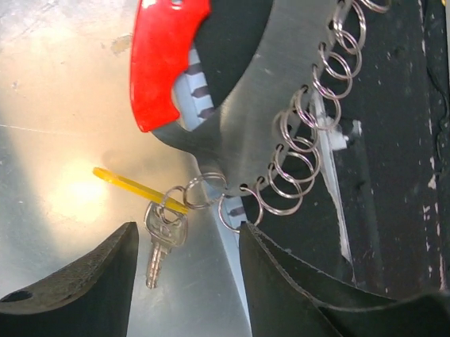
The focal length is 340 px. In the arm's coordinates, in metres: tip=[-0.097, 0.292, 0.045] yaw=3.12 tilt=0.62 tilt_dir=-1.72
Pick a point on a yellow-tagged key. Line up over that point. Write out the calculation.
Yellow-tagged key: at (160, 238)
Where the gripper would land: (183, 209)
Error right in the image ≈ -0.012 m
Error up in the image ≈ -0.017 m
Image right, in the arm's axes = (cos(yaw), sin(yaw)) = (cos(3.12), sin(3.12)) = (-1.000, 0.022)
Image up, in the arm's axes = (-sin(yaw), cos(yaw)) = (-0.022, -1.000)
Move = error right × image right + error up × image up = -0.012 × (-1.000, 0.022) + (-0.017) × (-0.022, -1.000) = (0.012, 0.017) m
New position = tip + move = (-0.097, 0.292) + (0.012, 0.017) = (-0.085, 0.309) m
Length of the move = √(0.012² + 0.017²) = 0.021 m
Lined up before moving (within 0.02 m)? 0.021 ≥ 0.02, so no
